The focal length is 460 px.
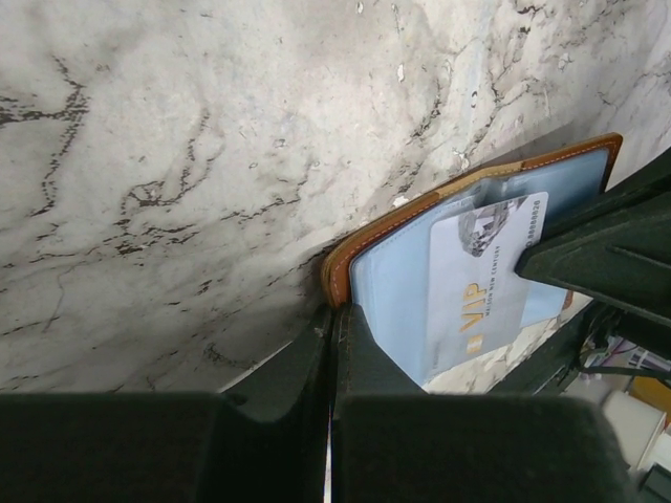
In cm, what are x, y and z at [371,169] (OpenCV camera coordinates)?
(1.1, -2.5, 13.8)

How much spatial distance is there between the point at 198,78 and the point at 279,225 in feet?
0.143

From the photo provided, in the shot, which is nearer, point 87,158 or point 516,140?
point 87,158

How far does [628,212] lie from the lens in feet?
0.570

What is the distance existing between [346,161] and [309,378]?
6.8cm

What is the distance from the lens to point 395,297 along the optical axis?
163 millimetres

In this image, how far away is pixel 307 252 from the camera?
135 millimetres

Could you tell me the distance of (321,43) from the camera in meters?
0.108

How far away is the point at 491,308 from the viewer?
207 mm

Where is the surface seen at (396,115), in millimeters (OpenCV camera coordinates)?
(18, -40, 135)

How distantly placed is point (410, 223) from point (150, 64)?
9.3 cm

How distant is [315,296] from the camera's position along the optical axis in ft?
0.480

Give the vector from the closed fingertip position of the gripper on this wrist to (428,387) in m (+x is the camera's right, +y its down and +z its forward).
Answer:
(0.049, 0.052, 0.088)

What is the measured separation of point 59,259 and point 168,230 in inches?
0.86

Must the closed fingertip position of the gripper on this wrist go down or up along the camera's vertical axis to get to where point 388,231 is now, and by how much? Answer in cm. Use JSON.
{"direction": "up", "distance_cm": 2.7}

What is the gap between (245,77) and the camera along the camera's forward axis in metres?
0.100

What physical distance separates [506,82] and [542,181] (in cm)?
4.4

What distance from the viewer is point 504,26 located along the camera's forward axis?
0.492 ft

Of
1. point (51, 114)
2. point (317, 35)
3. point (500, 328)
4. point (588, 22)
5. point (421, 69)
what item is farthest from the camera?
point (500, 328)

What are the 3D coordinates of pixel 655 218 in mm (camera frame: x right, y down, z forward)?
(123, -13, 167)

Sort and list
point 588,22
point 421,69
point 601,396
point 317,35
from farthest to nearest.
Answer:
point 601,396 > point 588,22 > point 421,69 > point 317,35

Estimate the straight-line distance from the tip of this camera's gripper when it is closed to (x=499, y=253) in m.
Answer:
0.081

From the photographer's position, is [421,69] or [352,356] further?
[421,69]

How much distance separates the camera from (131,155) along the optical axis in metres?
0.092

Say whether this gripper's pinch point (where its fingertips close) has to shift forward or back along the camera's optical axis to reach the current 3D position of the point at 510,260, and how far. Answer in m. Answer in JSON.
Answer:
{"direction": "forward", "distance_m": 0.044}

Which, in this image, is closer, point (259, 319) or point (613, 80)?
point (259, 319)
